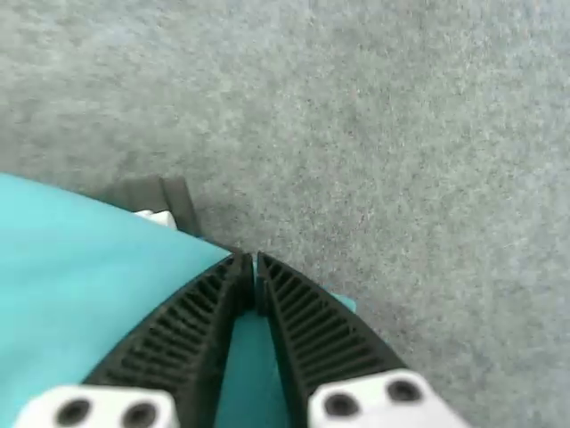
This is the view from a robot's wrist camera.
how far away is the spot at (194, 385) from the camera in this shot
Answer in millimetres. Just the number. 81
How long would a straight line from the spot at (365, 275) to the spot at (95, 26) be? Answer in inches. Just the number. 6.4
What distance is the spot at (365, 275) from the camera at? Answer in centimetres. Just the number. 18.7
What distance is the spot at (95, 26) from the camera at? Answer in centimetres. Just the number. 17.5
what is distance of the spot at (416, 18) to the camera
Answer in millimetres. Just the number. 207
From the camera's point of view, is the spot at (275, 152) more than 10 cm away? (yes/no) yes
